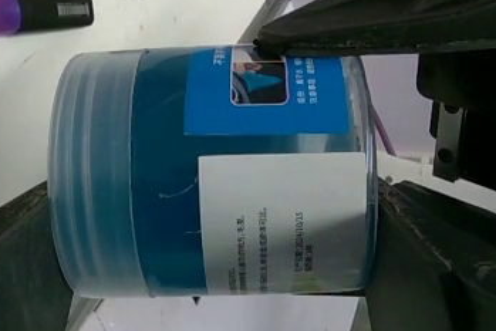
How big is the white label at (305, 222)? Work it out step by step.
Real size: about 3.6 cm
Endpoints: (201, 225), (367, 221)
Size in the image = sqrt((367 - 201)^2 + (225 - 221)^2) = 166 px
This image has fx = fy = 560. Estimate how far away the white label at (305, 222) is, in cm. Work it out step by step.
Distance from the camera = focal length * real size / size in the image = 560 * 3.6 / 166 = 12.1 cm
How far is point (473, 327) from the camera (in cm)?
7.2
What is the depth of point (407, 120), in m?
0.815
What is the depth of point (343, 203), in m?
0.119
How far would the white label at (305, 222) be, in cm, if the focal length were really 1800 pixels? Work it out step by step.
Distance from the camera = focal length * real size / size in the image = 1800 * 3.6 / 166 = 39.0 cm
